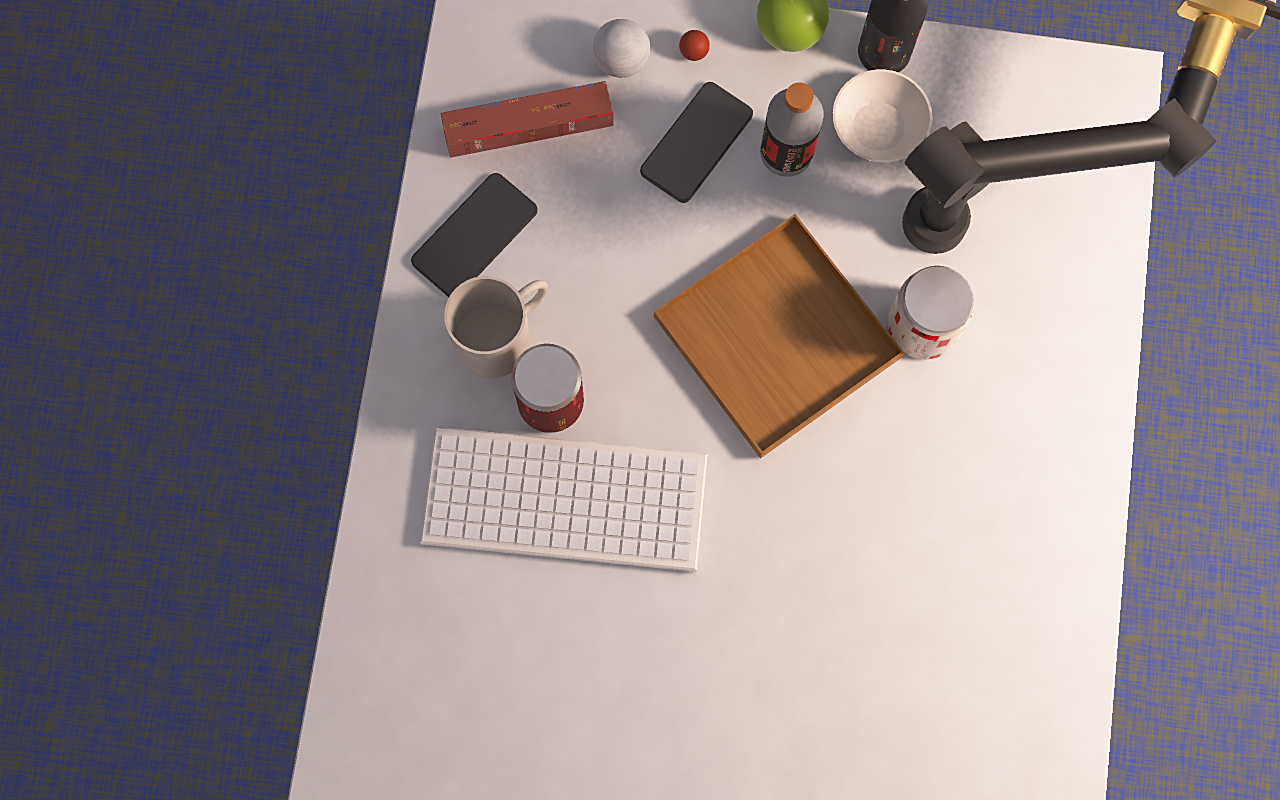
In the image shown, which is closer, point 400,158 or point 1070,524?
point 1070,524

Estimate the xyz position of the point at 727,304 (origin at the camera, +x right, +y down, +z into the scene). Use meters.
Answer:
(0.099, -0.108, 2.020)

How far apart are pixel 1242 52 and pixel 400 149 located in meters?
1.32

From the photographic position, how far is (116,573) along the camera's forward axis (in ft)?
8.50

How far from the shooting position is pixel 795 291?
2.02m

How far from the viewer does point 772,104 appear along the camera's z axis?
1.95 metres

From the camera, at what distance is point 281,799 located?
251.7 cm

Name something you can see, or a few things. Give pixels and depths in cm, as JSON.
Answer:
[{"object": "bowl", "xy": [882, 115], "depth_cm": 207.5}, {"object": "keyboard", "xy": [564, 499], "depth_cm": 195.1}]

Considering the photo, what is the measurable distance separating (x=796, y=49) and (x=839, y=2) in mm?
798

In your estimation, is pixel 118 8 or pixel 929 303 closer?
pixel 929 303

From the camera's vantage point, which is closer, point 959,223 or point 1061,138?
point 1061,138

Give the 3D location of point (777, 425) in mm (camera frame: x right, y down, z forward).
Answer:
(152, 28, 1987)

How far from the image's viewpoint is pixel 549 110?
6.685 ft

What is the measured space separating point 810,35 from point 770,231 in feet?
0.76

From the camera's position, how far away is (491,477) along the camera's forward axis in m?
1.96

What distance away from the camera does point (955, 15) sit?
110.67 inches

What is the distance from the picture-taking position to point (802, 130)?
6.375ft

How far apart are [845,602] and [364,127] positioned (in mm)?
1222
